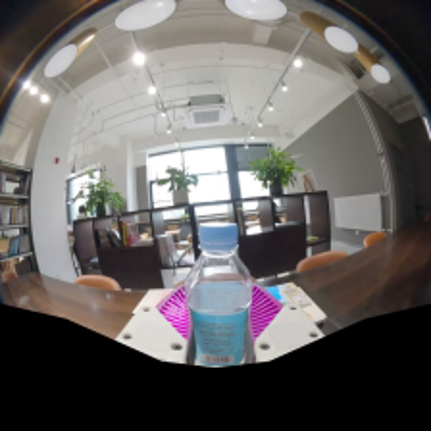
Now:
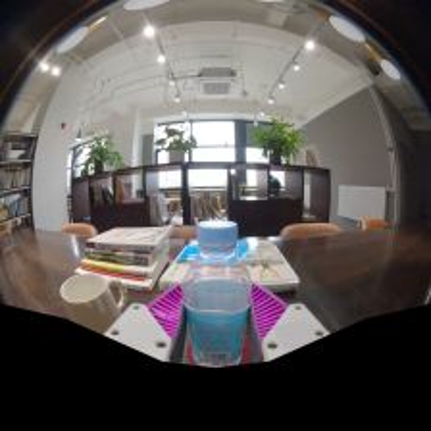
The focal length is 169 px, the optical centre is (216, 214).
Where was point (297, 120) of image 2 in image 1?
[286, 138]
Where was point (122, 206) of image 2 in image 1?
[131, 250]
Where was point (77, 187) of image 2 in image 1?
[80, 228]
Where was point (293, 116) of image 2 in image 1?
[281, 134]
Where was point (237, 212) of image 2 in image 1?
[246, 246]
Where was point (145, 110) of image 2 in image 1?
[136, 142]
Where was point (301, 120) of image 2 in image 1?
[289, 137]
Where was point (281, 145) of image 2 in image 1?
[280, 175]
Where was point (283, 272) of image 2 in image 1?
[312, 312]
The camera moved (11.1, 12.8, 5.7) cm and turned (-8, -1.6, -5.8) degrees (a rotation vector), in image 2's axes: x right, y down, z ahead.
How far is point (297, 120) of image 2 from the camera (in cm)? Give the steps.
Match in image 1: (286, 138)
Lens distortion: too large to triangulate
Depth by eye ≈ 456.4 cm
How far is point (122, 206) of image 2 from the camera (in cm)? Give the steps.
Match in image 1: (131, 250)
Lens distortion: too large to triangulate
Depth by eye ≈ 144.7 cm
